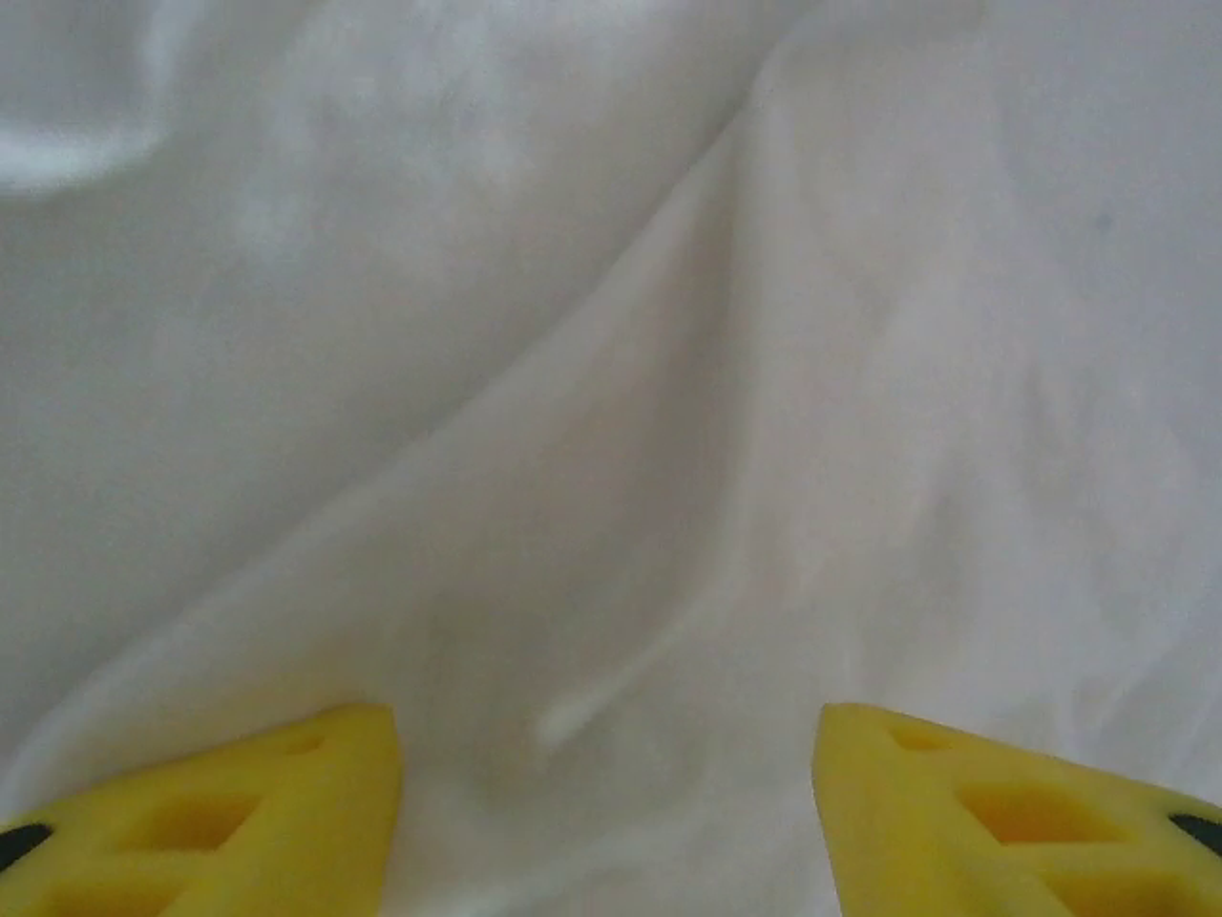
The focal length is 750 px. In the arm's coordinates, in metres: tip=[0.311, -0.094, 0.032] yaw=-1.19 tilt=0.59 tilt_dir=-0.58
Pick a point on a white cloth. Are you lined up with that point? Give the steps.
White cloth: pixel (527, 421)
Spot straight below the gripper: (560, 704)
Gap right in the picture ≈ -0.005 m
Gap up in the picture ≈ 0.040 m
Picture right, in the arm's axes = (cos(yaw), sin(yaw)) = (cos(-1.19), sin(-1.19)) = (0.372, -0.928)
Picture up, in the arm's axes = (-sin(yaw), cos(yaw)) = (0.928, 0.372)
Move = gap right × picture right + gap up × picture up = -0.005 × (0.372, -0.928) + 0.040 × (0.928, 0.372) = (0.035, 0.020) m
Goal = tip + move = (0.311, -0.094) + (0.035, 0.020) = (0.346, -0.074) m
Length of the move = √(0.035² + 0.020²) = 0.040 m
Lined up (within 0.02 m)? 0.040 ≥ 0.02, so no
